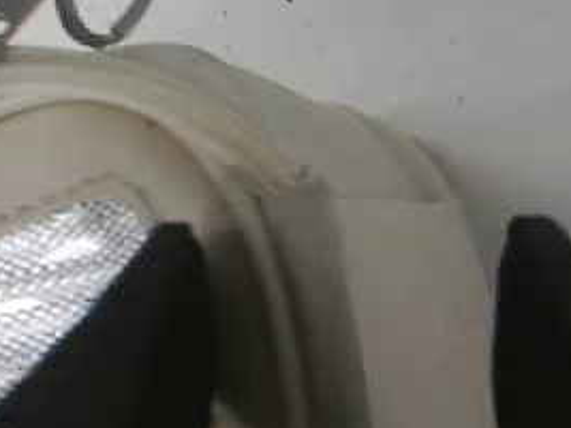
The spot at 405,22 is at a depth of 0.239 m.
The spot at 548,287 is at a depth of 0.100 m.
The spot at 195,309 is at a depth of 0.110 m.
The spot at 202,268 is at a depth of 0.112 m.
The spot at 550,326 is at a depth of 0.095 m.
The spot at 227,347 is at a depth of 0.124 m.
